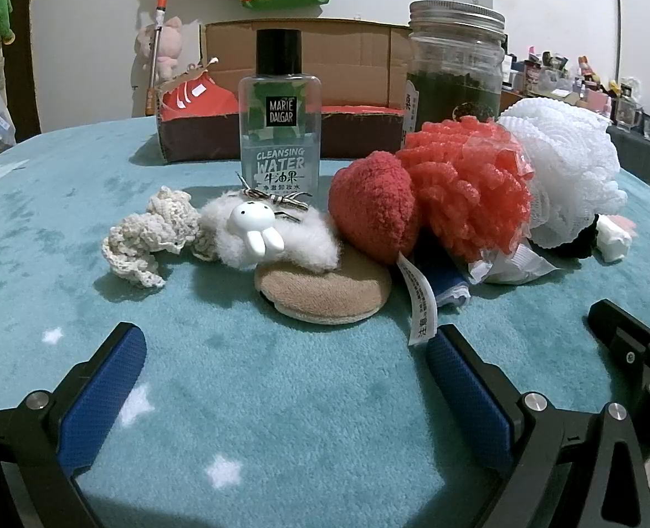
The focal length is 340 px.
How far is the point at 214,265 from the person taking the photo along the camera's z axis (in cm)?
14.8

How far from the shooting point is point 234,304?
0.420 ft

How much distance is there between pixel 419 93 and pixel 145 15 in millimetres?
1337

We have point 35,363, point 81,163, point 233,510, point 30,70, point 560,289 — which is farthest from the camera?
point 30,70

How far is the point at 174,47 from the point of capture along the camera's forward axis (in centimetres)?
95.3

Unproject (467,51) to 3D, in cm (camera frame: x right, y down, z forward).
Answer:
(7.6, -10.3, 13.8)

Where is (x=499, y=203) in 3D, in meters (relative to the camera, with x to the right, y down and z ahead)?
(0.059, -0.019, 0.103)

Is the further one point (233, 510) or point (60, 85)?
point (60, 85)

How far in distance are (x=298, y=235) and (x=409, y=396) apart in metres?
0.069

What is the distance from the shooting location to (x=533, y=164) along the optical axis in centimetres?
13.2

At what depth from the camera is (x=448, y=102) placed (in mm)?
155

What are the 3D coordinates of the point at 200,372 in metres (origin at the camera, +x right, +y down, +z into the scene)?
(-0.038, 0.035, 0.100)

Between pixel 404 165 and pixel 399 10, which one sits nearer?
pixel 404 165

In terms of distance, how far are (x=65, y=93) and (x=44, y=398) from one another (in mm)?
1583

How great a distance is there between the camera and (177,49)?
3.164 ft

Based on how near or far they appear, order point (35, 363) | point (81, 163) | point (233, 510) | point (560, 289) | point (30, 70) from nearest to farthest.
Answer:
point (233, 510) → point (35, 363) → point (560, 289) → point (81, 163) → point (30, 70)

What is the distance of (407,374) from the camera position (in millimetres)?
106

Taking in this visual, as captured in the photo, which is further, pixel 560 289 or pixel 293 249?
pixel 560 289

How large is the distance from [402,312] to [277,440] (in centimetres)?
6.9

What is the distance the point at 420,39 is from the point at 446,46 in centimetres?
1.7

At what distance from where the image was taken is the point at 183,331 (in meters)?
0.113

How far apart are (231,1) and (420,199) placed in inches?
51.24

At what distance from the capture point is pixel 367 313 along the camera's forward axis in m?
0.123
